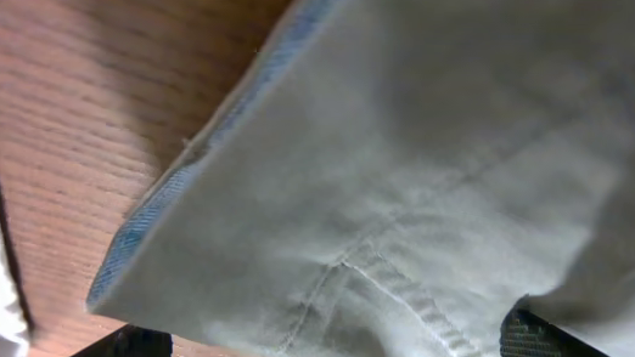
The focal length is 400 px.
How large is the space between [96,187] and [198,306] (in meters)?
0.04

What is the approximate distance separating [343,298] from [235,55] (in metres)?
0.06

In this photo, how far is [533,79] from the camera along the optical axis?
63 mm

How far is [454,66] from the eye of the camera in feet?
0.20

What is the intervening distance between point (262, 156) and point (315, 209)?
1.6cm

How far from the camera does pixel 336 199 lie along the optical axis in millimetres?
75

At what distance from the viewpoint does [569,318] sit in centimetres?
9.3

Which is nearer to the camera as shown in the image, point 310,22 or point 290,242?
point 310,22

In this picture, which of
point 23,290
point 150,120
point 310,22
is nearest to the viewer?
point 310,22

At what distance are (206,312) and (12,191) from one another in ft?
0.18

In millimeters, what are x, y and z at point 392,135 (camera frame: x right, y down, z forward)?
(13, -7, 68)

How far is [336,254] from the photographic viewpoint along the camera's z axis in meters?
0.08

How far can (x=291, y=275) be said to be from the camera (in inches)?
3.27

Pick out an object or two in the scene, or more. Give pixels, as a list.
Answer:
- waistband (219, 132)

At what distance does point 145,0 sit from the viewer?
6.5 cm

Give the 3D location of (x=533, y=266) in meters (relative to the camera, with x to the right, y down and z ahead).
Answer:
(0.048, 0.020, 0.084)

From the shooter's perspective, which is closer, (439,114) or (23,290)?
(439,114)

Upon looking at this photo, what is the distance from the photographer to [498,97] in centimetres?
6.5
